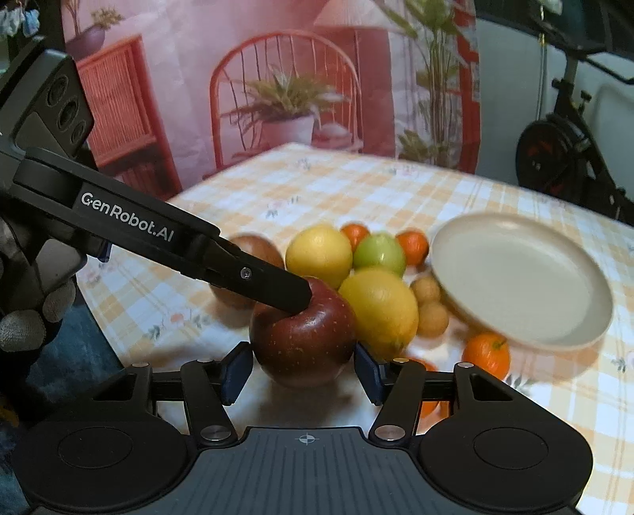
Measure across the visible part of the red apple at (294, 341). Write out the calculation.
Actual size ≈ 5.0 cm
Endpoints: (257, 360), (353, 311)
Size in pixels = sqrt((353 - 257)^2 + (360 - 311)^2) = 108 px
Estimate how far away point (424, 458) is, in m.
0.046
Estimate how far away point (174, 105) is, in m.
0.581
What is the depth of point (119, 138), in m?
0.570
